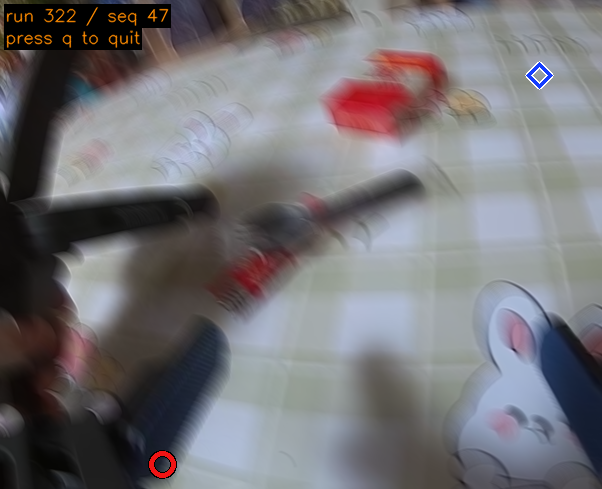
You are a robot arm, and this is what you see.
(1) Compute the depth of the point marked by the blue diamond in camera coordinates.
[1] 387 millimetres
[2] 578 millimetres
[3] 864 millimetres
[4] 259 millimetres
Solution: 4
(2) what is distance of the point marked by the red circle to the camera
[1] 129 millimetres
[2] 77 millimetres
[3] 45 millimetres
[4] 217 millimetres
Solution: 2
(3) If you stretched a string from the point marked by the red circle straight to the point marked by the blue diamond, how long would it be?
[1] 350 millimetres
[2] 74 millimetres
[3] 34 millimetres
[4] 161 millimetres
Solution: 1
